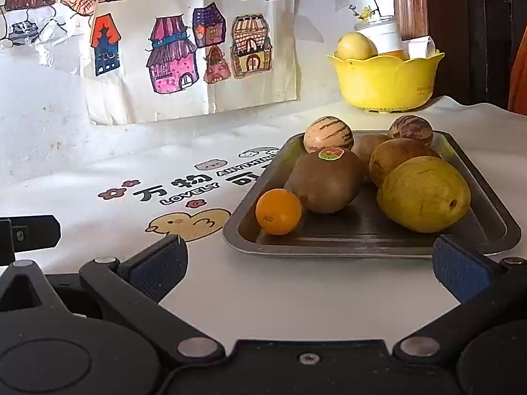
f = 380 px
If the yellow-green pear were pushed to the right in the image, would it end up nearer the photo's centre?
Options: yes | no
no

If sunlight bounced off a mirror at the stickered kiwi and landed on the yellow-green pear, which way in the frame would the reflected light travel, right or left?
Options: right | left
right

